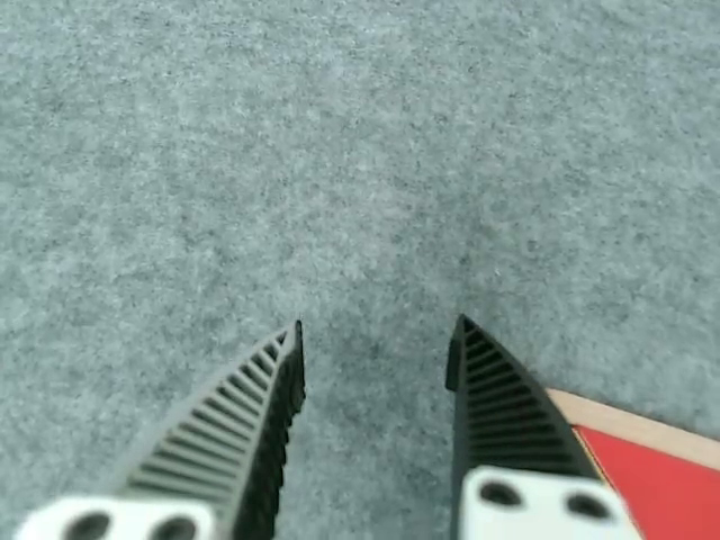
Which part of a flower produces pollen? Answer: The anther
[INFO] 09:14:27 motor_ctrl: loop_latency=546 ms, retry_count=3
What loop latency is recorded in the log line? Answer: The recorded loop latency is 546 ms.
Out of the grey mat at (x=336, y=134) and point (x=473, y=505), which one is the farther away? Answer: The grey mat at (x=336, y=134)
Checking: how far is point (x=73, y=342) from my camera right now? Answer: Approx. 15.8 centimeters
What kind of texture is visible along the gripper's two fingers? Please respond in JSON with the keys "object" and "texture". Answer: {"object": "gripper fingers", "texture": "ridged"}
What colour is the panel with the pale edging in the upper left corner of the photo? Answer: The panel with the pale edging is in the lower right corner rather than the upper left, and it is red.
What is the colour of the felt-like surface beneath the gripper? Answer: Grey
